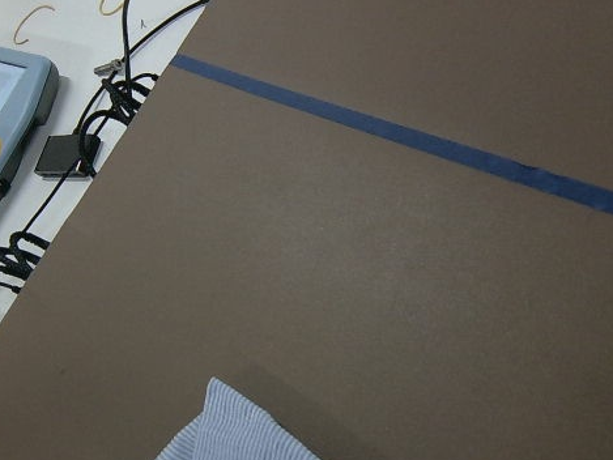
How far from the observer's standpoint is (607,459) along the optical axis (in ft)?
0.735

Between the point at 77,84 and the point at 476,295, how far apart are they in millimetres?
558

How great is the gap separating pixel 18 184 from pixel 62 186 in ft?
0.229

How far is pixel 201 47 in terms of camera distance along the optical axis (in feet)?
1.420

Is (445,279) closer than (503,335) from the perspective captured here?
No

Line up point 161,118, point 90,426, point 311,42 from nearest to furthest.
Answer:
point 90,426 → point 311,42 → point 161,118

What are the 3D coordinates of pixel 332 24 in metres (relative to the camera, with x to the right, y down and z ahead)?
(0.016, -0.128, 0.384)

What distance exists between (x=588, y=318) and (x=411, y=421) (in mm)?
84

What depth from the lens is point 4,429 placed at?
365 millimetres

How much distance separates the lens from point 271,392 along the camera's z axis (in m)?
0.296

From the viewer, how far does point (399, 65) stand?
34.7 centimetres

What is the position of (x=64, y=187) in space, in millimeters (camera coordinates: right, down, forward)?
(-246, -43, 610)

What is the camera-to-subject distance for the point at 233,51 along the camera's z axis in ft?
1.365

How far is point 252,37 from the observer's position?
414mm

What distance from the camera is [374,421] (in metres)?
0.267

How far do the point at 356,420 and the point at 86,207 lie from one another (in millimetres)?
251

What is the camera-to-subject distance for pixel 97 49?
68.8cm

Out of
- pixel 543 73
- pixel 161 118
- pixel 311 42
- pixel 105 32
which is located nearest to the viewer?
pixel 543 73

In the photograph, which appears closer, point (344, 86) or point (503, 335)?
point (503, 335)

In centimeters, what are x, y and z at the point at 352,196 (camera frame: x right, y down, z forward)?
(2.4, -1.8, 32.4)

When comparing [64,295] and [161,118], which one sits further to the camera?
[161,118]

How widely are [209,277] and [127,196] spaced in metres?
0.102

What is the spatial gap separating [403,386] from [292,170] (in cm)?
14.2
